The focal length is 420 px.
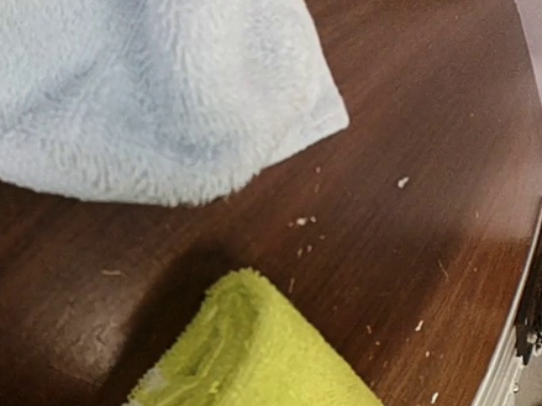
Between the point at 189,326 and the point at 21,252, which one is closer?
the point at 21,252

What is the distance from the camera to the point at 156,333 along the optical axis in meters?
0.085

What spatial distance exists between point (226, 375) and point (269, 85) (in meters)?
0.060

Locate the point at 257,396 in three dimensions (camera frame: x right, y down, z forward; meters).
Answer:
(-0.002, 0.040, 0.079)

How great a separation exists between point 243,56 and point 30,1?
0.140ft

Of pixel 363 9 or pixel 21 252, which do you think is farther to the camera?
pixel 363 9

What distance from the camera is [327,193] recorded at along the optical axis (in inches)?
4.97

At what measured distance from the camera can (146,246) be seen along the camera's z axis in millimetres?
85

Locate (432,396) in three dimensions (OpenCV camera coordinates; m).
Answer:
(0.085, 0.098, 0.187)

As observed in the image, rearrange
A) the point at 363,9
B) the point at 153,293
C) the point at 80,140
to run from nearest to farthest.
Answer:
1. the point at 80,140
2. the point at 153,293
3. the point at 363,9

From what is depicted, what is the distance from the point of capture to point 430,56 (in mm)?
186

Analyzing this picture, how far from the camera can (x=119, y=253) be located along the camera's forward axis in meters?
0.080

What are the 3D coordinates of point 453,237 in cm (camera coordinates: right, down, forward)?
(9.3, 1.6, 19.8)

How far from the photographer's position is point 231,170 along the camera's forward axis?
7.8cm

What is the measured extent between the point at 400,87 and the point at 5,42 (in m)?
0.144

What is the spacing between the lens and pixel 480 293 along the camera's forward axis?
0.233m

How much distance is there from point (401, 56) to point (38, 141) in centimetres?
14.9

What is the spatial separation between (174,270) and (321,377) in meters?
0.043

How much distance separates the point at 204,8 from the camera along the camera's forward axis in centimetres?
6.6

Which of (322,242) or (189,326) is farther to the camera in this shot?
(322,242)

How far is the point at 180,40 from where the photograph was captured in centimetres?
6.7

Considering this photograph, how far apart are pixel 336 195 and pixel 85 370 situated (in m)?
0.088

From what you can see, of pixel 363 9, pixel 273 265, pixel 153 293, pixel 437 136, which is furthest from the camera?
pixel 437 136
